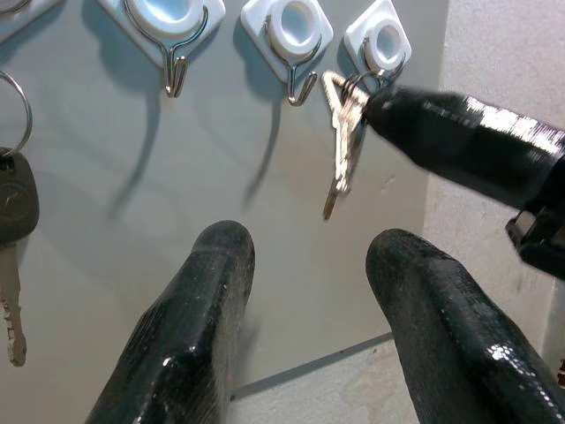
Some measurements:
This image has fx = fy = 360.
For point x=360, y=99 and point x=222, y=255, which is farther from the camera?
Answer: Point x=360, y=99
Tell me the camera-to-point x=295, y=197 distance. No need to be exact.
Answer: 0.20 m
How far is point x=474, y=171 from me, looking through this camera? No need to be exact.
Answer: 0.12 m
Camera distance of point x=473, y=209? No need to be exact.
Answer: 0.31 m
